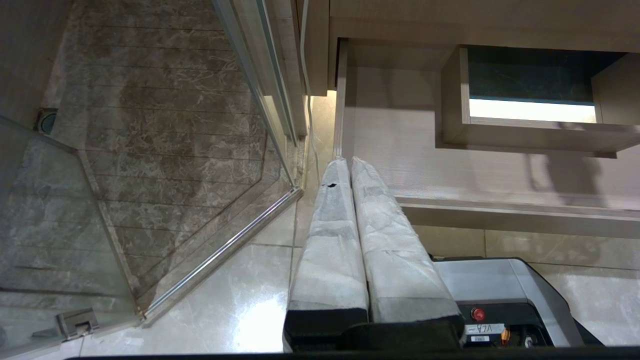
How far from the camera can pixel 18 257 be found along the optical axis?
1.756ft

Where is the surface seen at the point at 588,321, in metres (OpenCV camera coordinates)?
(0.769, 0.397, 0.878)

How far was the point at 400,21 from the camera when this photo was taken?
554 millimetres

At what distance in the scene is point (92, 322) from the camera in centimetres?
60.4

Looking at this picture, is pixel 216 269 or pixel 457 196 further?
pixel 216 269

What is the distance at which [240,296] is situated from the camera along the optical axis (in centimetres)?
81.8

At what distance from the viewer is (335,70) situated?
0.680 metres

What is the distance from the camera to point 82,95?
91.2cm

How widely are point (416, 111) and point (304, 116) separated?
0.268 meters

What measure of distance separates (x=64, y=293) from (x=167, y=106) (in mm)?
539

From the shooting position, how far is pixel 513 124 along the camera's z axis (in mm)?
606

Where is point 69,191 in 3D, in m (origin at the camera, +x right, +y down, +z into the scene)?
(-0.568, 0.025, 0.738)

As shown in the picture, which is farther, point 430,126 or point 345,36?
point 430,126

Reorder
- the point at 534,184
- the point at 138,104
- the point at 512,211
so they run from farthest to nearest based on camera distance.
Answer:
the point at 138,104
the point at 534,184
the point at 512,211

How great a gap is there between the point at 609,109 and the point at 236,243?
3.067 feet

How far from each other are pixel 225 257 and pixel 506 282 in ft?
2.182

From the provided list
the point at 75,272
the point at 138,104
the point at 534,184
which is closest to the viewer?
the point at 75,272

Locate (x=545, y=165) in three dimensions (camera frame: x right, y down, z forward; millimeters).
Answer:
(551, -36, 750)

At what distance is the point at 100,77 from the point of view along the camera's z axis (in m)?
0.932

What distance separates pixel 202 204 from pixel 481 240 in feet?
2.579

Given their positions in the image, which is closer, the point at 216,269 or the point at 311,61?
the point at 311,61

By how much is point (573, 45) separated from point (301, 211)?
2.271ft

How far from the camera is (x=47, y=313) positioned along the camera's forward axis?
1.740 ft
